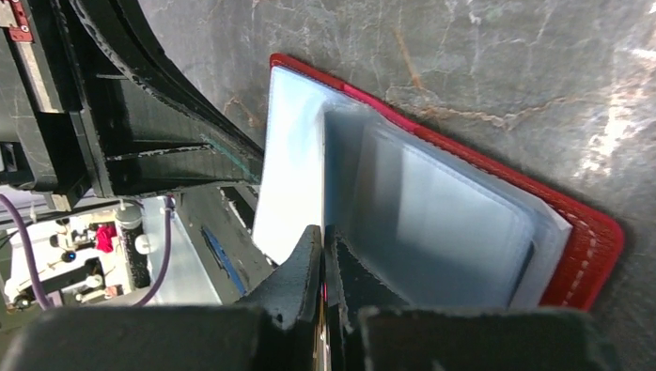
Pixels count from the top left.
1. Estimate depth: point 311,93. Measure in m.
0.166 m.
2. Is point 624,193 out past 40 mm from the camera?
Yes.
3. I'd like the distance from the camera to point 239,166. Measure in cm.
21.0 cm.
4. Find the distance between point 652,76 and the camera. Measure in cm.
7.3 cm.
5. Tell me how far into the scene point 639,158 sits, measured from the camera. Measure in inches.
3.0 in.
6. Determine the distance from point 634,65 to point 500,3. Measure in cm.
3.3 cm.
